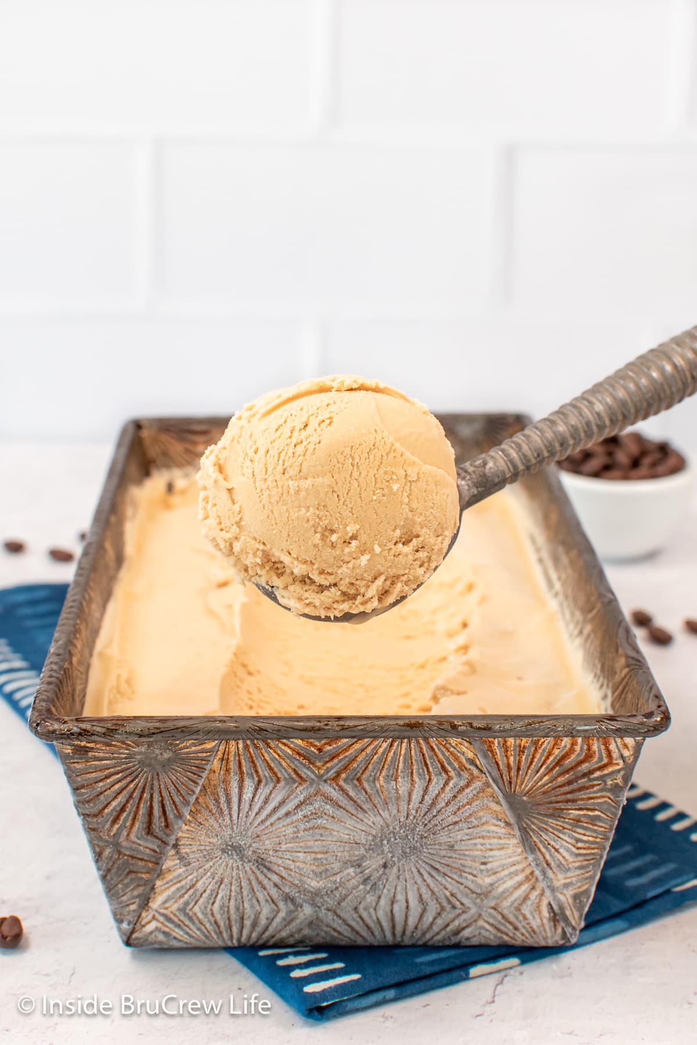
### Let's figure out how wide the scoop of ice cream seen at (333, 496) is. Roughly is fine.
54mm

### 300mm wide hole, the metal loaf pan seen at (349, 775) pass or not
yes

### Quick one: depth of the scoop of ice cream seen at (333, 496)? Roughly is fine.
361mm

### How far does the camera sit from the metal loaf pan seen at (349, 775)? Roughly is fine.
338mm

